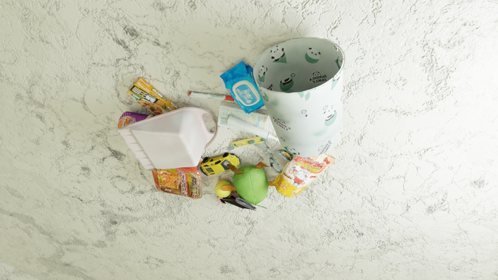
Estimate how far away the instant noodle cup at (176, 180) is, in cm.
132.6
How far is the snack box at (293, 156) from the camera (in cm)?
120.0
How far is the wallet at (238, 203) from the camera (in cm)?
135.0
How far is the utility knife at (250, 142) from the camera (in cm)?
120.4
